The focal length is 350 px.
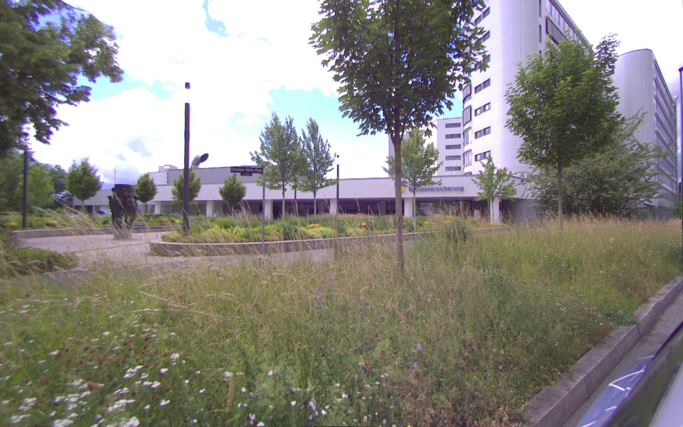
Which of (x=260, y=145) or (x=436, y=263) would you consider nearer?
(x=436, y=263)

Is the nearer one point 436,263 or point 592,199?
point 436,263

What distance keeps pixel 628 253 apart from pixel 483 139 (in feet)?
155

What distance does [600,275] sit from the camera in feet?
19.1

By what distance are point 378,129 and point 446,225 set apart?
3548 millimetres

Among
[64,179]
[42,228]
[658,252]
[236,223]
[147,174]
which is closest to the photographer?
[658,252]

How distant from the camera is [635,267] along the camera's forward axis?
6.90 meters

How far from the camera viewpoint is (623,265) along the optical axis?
6766 mm

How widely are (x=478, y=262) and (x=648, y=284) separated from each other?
2.83 metres

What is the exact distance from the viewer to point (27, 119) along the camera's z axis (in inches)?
436

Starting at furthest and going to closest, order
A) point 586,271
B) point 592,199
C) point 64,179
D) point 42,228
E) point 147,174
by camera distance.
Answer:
point 147,174
point 64,179
point 42,228
point 592,199
point 586,271

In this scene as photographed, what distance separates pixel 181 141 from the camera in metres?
13.2

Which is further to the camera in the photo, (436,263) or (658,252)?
(658,252)

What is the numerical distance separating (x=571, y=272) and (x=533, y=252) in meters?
0.73

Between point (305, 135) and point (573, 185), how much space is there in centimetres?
1545

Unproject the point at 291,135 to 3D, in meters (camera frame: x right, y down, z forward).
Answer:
(-2.64, -4.11, 20.53)

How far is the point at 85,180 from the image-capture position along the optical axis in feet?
99.9

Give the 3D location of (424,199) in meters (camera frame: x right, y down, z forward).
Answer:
(12.16, -1.36, 49.24)

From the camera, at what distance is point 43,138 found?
36.5ft

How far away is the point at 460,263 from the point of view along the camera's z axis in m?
7.25

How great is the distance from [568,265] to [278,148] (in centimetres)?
1576

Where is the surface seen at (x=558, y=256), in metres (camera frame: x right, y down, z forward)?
(4.23, 0.86, 6.74)

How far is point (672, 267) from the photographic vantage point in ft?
25.0
